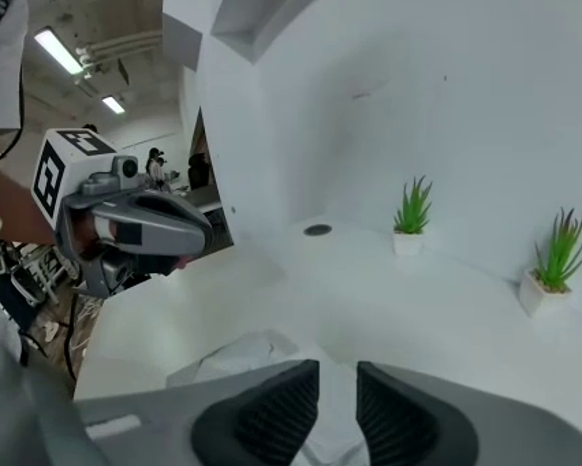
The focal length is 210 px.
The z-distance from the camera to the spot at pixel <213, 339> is 243 mm.
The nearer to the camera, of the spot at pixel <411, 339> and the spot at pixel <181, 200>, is the spot at pixel <411, 339>.
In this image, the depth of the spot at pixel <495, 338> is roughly 134 mm.
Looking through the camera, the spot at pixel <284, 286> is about 318 mm away.
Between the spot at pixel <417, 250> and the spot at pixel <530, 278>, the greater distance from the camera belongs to the spot at pixel <417, 250>.
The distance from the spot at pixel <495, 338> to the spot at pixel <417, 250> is 190 mm.
